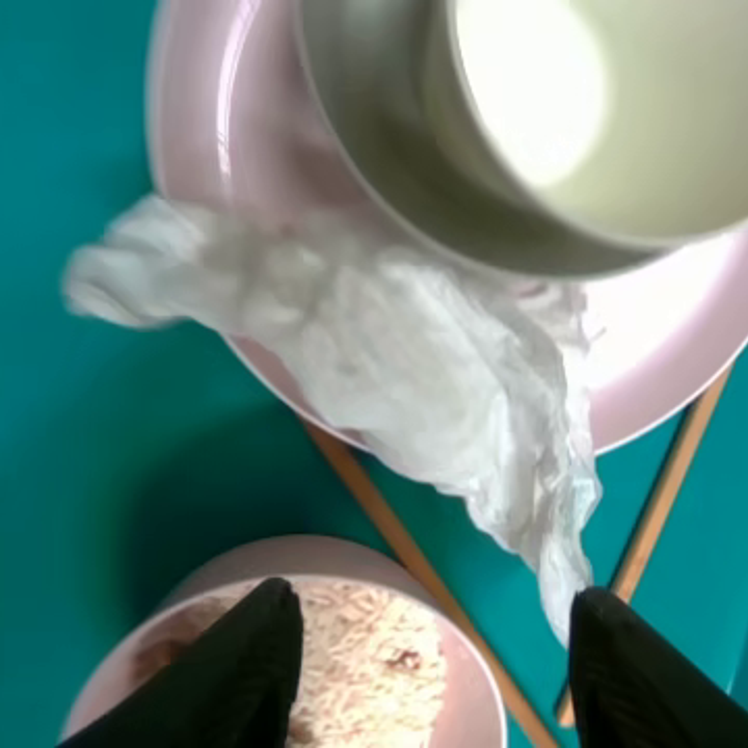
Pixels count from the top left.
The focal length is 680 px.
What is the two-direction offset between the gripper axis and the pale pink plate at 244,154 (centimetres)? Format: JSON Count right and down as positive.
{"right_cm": -5.2, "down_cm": -4.6}
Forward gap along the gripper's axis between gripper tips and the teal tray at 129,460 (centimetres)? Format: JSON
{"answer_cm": 10.1}
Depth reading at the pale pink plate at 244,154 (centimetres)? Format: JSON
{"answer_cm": 18.3}
